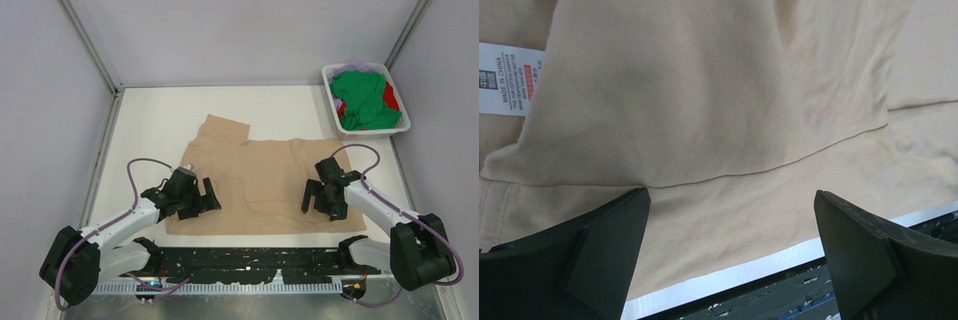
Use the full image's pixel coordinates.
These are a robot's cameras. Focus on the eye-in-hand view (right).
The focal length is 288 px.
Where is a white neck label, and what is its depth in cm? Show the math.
Pixel: (503, 80)
Endpoints: (492, 113), (501, 44)
Size in pixels = sqrt((501 - 492)**2 + (113 - 44)**2) = 70 px
Real size ~ 2.6 cm
Depth = focal length * real size / size in pixels = 288 * 2.6 / 70 = 10.7 cm
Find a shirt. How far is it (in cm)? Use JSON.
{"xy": [719, 99], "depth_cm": 14.6}
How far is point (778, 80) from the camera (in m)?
0.153
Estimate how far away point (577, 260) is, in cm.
8.3
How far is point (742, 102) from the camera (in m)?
0.152
